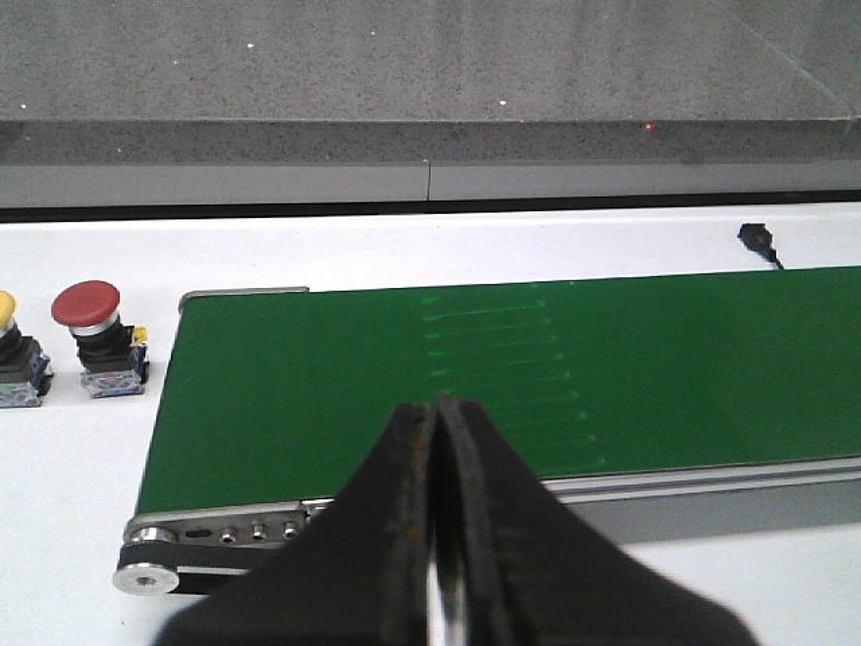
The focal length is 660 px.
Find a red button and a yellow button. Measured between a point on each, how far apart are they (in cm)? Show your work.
Red button: at (90, 302), depth ≈ 40.2 cm
Yellow button: at (7, 302), depth ≈ 40.2 cm
Difference across the image ≈ 5.0 cm
Depth difference = 40.2 − 40.2 = 0.0 cm
Distance = √(difference across the image² + depth difference²) = √(5.0² + 0.0²) = 5.0 cm
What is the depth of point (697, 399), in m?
0.37
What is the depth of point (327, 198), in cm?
60.1
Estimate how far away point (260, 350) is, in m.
0.39
